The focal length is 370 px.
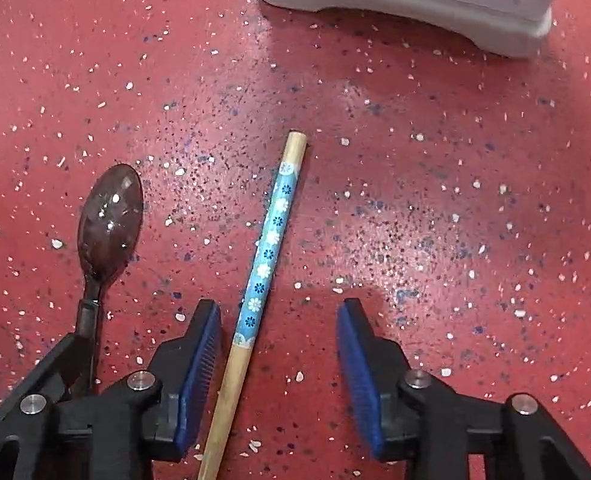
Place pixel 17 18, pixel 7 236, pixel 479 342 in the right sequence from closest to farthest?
pixel 479 342, pixel 7 236, pixel 17 18

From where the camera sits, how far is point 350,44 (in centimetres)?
14.0

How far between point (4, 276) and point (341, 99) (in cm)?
17.4

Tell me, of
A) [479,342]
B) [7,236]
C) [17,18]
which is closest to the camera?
[479,342]

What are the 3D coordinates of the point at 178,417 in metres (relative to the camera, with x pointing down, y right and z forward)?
(0.037, -0.023, 0.067)

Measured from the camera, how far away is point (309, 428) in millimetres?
118

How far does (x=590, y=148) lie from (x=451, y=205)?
0.083 metres

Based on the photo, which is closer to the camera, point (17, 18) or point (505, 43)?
point (505, 43)

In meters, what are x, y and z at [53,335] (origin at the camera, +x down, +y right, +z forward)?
(0.042, -0.102, 0.129)

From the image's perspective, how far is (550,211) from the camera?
0.123 meters

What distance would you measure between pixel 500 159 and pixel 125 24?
193mm

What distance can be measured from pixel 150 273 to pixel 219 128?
0.204 ft

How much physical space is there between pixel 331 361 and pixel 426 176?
0.243ft

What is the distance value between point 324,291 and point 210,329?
4.2 centimetres

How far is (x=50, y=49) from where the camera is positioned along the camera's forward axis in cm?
16.3

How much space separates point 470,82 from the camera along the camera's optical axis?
13.3 centimetres

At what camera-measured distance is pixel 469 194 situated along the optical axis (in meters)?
0.126

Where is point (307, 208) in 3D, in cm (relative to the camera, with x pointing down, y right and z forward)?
(-1.1, 0.4, 13.1)

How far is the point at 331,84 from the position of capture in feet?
0.447

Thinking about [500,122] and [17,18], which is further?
[17,18]

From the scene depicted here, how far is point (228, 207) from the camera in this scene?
0.133m

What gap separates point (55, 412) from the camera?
62 mm

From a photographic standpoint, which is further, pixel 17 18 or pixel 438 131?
pixel 17 18
